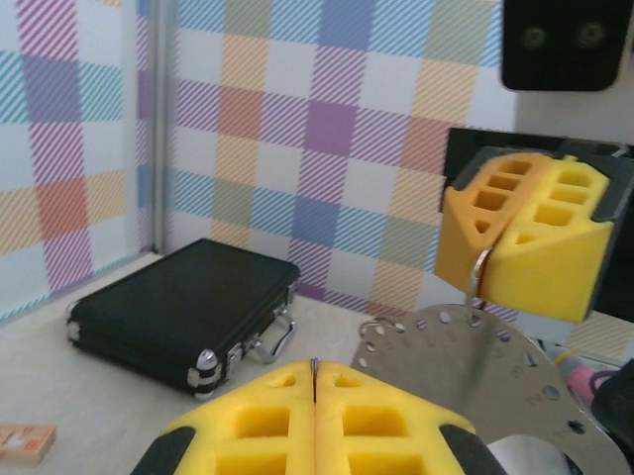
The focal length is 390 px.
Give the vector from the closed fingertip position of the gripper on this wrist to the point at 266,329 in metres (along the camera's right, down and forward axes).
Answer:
(-0.069, 0.103, 0.502)

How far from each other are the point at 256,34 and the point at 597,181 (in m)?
0.680

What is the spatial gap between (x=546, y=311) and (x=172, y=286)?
0.509m

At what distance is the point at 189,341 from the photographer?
0.442m

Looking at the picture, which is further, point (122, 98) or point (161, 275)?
point (122, 98)

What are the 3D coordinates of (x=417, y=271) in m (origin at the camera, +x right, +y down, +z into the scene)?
(0.197, 0.061, 0.722)

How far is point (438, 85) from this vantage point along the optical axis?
626 mm

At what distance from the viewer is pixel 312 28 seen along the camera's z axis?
653 millimetres

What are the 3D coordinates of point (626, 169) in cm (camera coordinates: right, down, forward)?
(10.7, -2.3, 13.0)

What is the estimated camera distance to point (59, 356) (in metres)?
0.476

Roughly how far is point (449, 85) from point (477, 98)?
50 millimetres

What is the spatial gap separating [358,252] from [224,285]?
280mm

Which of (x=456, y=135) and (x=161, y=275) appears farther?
(x=161, y=275)

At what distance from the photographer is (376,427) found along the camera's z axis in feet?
0.240

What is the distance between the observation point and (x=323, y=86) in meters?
0.677

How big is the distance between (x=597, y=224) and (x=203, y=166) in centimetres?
75.4

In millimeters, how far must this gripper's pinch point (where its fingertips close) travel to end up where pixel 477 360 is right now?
55

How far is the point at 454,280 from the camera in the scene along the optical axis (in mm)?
126

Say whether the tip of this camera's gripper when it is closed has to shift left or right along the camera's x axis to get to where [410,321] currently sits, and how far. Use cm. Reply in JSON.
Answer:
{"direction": "right", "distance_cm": 3.1}

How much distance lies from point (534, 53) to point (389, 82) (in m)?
0.535

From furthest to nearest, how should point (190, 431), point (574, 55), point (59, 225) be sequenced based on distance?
1. point (59, 225)
2. point (574, 55)
3. point (190, 431)

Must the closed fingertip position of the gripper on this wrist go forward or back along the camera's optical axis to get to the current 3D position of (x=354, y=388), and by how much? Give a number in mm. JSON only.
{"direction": "back", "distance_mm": 17}

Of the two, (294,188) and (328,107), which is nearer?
(328,107)

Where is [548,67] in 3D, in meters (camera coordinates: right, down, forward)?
(0.091, -0.065, 0.147)

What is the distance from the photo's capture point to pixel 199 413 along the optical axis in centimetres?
6.9

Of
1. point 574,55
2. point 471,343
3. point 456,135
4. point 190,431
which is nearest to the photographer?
point 190,431

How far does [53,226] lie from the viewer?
606 millimetres
